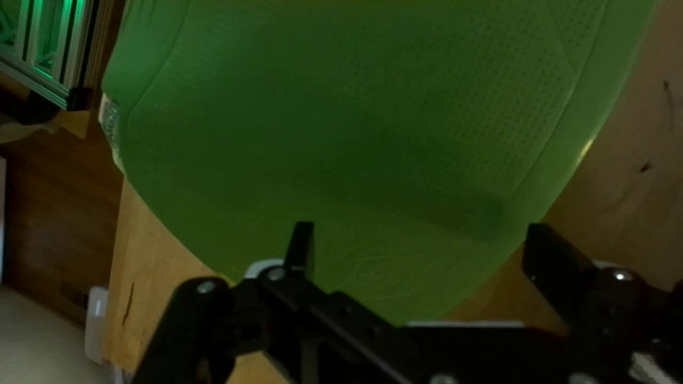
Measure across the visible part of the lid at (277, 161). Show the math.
Actual size ~ 21.7 cm
Edge pixels: (115, 161), (579, 161)
Apparent size = 579 - 115 = 464 px
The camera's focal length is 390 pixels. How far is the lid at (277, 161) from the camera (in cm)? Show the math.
Distance from the camera = focal length * actual size / apparent size = 390 * 21.7 / 464 = 18.2 cm
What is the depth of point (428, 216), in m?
0.176
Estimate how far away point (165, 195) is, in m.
0.200
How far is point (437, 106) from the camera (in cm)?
16.0
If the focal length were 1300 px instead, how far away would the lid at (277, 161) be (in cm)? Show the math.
Distance from the camera = focal length * actual size / apparent size = 1300 * 21.7 / 464 = 60.8 cm
